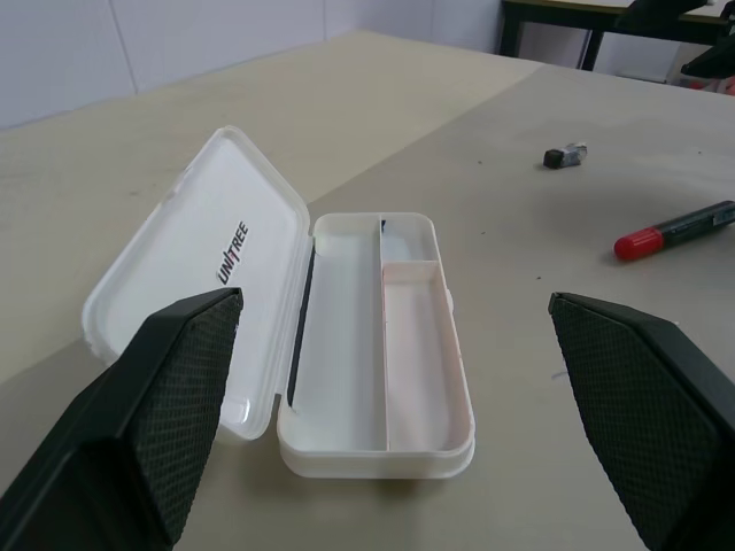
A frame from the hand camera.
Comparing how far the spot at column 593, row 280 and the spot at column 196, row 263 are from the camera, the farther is the spot at column 593, row 280.
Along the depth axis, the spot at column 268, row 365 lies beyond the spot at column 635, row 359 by 12.2 cm.
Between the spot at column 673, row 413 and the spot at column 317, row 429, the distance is 14.4 cm.
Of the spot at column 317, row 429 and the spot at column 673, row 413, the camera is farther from the spot at column 317, row 429.
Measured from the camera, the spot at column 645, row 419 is 6.9 cm away.
